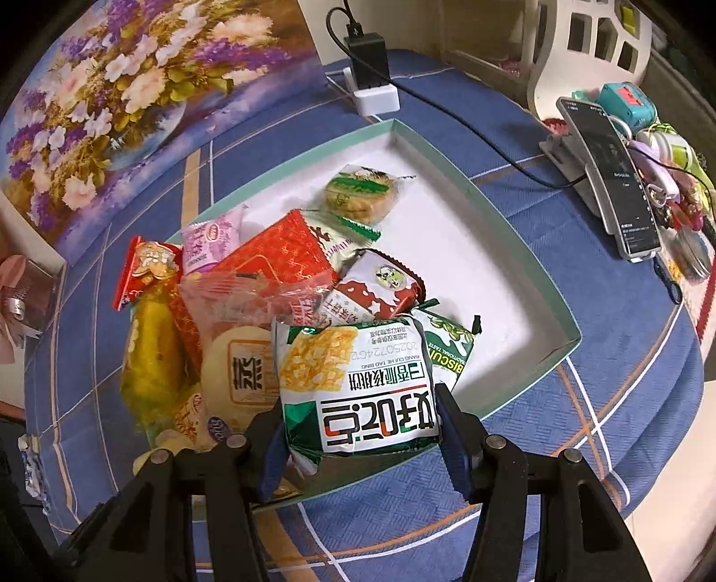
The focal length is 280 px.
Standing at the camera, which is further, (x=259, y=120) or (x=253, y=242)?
(x=259, y=120)

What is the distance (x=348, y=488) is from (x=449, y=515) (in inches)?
2.59

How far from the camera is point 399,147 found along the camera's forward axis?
8.64 inches

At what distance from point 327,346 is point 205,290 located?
0.092 m

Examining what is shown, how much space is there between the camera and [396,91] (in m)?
0.231

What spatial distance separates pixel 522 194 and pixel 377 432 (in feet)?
0.725

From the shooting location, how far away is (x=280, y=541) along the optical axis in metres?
0.138

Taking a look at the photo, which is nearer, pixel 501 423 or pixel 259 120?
pixel 501 423

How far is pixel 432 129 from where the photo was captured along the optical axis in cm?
23.3

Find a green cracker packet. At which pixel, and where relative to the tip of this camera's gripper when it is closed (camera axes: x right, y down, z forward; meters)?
[358,384], offset (-0.003, -0.012, -0.033)

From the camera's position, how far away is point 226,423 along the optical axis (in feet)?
0.361

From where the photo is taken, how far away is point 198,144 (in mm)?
301

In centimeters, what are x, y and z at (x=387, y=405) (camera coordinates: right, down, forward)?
(0.9, 3.2, 9.4)

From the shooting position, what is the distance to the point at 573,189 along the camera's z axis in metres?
0.186

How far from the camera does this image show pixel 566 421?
13.5 cm

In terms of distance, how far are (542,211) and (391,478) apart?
0.233 meters

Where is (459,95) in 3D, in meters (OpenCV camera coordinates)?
(0.125, -0.283, 0.253)

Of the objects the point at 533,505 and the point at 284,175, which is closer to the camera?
the point at 533,505
